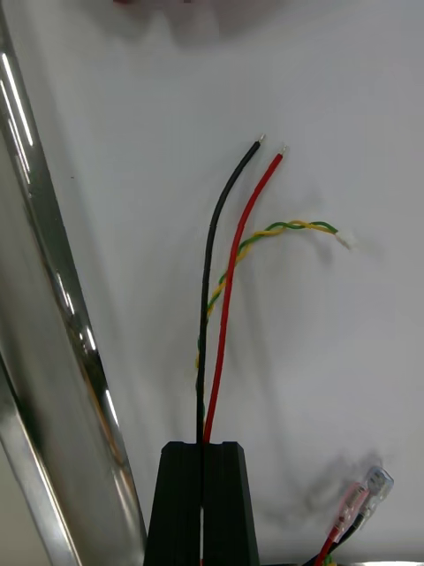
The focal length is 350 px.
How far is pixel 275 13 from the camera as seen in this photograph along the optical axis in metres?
0.092

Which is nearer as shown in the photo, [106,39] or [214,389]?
[106,39]

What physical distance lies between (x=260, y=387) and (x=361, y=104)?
93 mm

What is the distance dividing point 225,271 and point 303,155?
0.136ft

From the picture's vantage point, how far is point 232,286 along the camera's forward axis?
0.371 feet

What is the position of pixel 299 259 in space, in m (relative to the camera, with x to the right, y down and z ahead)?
(0.030, -0.007, 0.109)

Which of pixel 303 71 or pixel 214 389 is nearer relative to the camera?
pixel 303 71

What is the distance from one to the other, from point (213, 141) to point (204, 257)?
35 mm

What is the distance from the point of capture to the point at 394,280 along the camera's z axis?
0.108m

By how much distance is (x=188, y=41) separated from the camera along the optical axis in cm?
9.6

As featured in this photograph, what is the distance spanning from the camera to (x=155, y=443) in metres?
0.132

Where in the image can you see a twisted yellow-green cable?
(283,228)

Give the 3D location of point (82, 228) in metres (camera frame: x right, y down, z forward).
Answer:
(-0.039, -0.017, 0.112)

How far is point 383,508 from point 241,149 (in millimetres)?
141

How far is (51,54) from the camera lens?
0.100 m

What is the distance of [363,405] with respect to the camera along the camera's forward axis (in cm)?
12.1

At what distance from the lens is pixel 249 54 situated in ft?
0.312
